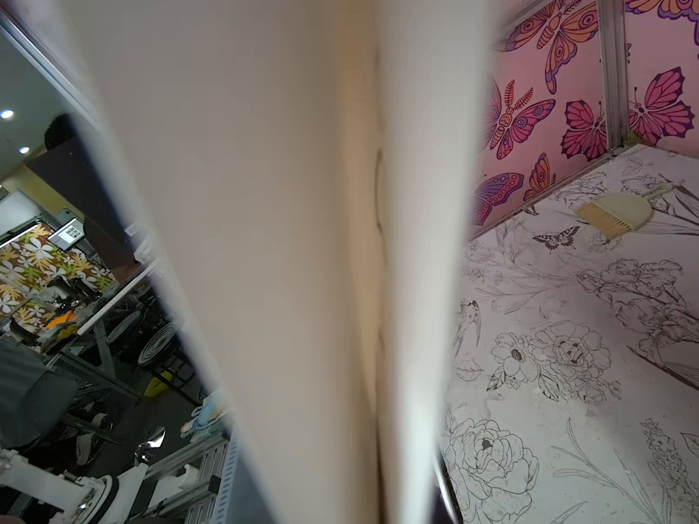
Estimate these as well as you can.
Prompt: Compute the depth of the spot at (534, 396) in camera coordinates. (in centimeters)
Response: Close to 45.9 centimeters.

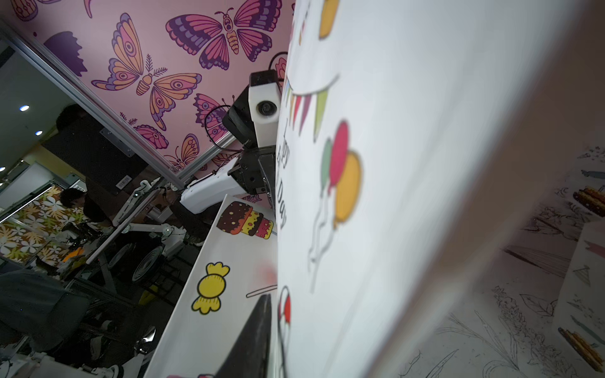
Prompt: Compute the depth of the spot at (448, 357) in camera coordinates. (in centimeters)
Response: Close to 37.4 centimeters.

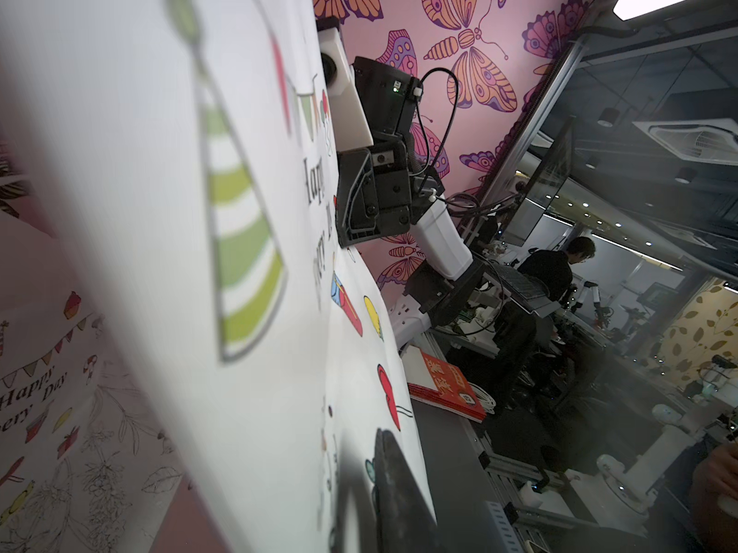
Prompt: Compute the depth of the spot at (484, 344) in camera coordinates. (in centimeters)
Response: Close to 129.2 centimeters.

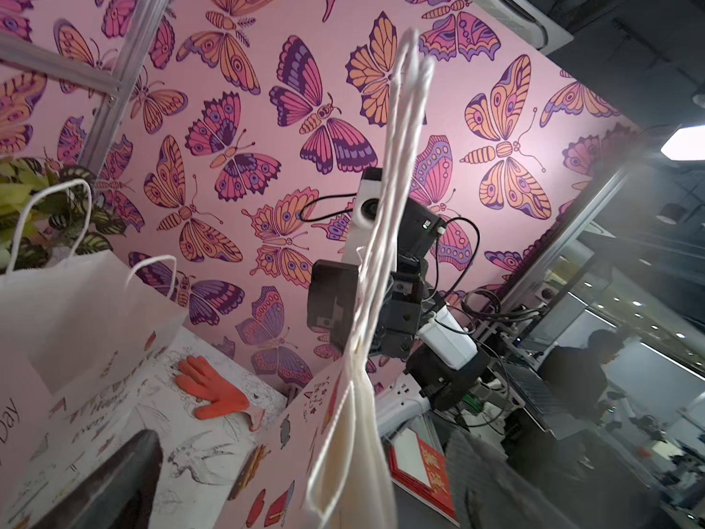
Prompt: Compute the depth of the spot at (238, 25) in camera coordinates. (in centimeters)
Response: Close to 65.5 centimeters.

